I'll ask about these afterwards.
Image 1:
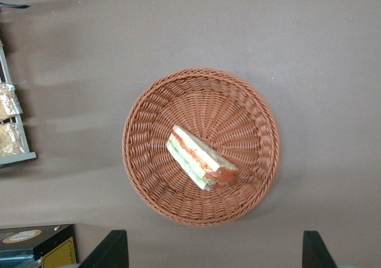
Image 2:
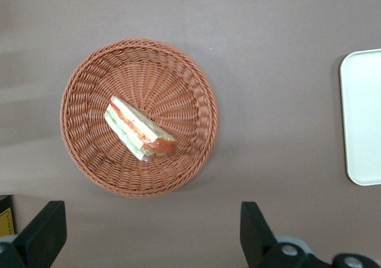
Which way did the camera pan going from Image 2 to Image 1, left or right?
Left.
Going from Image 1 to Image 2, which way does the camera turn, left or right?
Right.
